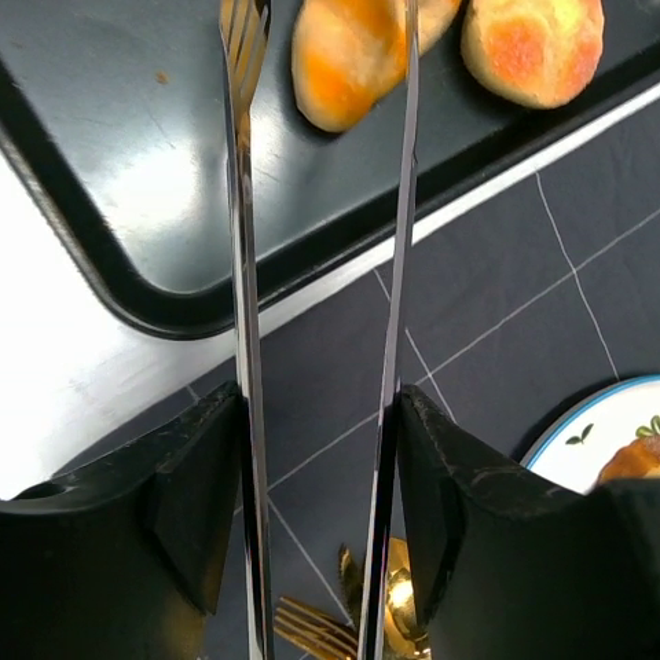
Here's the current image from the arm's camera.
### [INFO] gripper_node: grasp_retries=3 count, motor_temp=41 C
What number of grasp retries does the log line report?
The log line reports 3 grasp retries.

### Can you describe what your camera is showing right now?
Your gripper is over a dark surface with pale lines, with golden-brown bread on a black tray, gold-coloured cutlery and part of a blue-rimmed white plate holding food.

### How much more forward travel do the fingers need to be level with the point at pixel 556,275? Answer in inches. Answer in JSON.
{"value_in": 4.8}

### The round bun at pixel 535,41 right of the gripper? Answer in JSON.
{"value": true}

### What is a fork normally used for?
Picking up and eating food.

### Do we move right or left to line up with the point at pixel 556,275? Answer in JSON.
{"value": "right"}

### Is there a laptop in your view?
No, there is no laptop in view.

